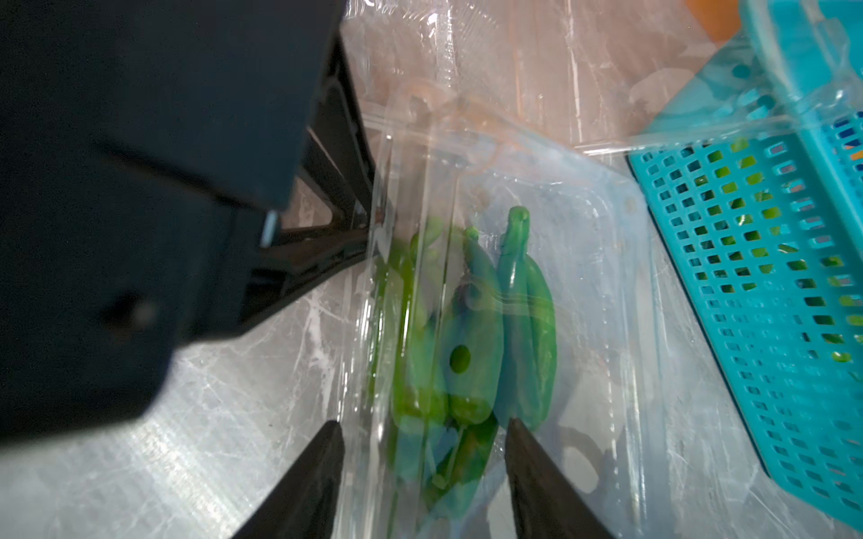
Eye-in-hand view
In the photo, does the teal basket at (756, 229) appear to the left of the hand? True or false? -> False.
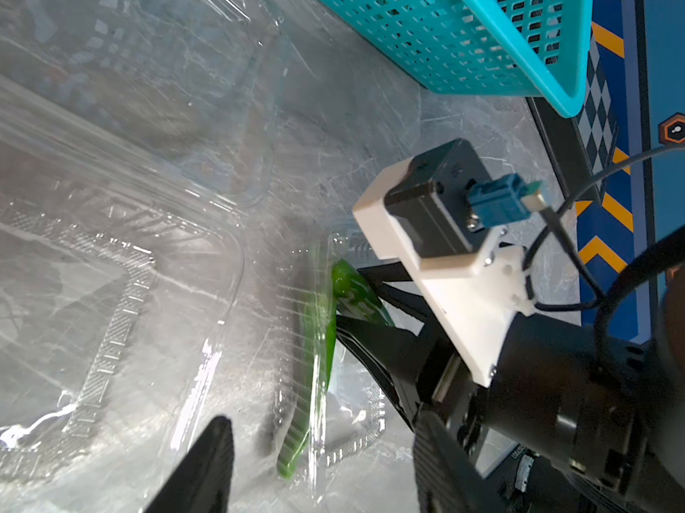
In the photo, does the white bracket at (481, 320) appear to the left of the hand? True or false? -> False.
